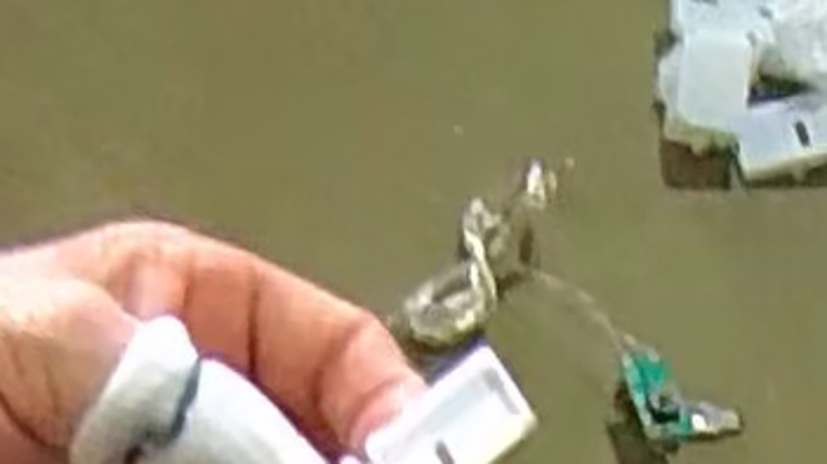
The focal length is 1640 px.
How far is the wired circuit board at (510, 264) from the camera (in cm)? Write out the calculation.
Edge pixels: (526, 164), (730, 437)
True size ~ 7.4 cm
Size in pixels = sqrt((730 - 526)**2 + (437 - 164)**2) = 341 px
Depth = focal length * true size / size in pixels = 1640 * 7.4 / 341 = 35.6 cm
